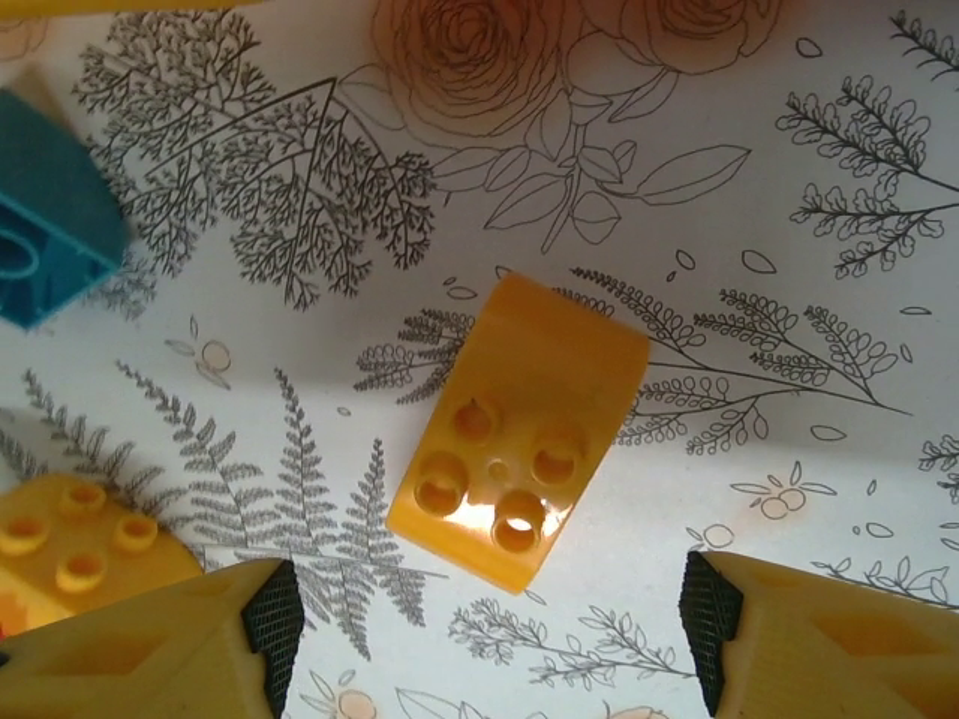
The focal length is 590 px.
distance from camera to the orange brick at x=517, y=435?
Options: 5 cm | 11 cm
11 cm

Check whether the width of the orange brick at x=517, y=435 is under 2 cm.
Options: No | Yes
No

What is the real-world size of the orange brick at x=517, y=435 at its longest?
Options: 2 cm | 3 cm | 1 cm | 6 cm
6 cm

